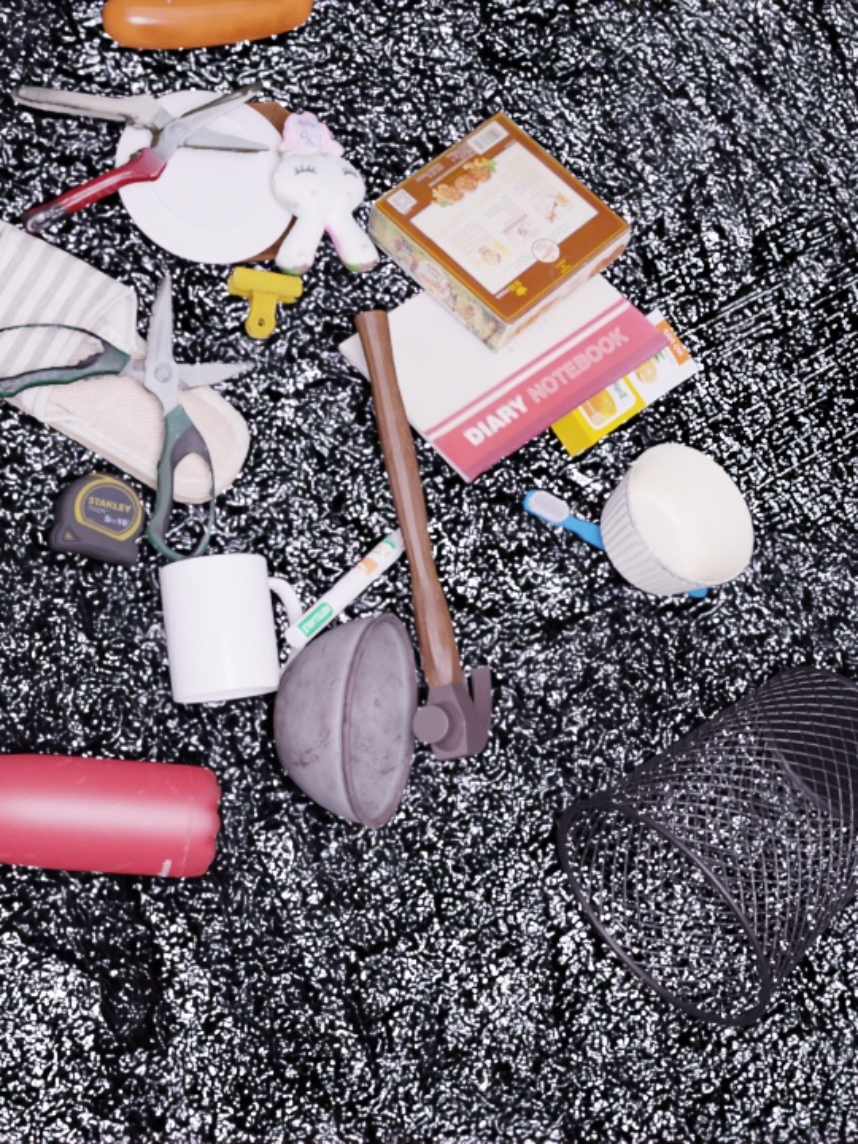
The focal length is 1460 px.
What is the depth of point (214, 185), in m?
1.058
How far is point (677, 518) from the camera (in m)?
1.079
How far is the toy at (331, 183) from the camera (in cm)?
107.1
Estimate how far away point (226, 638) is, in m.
0.976
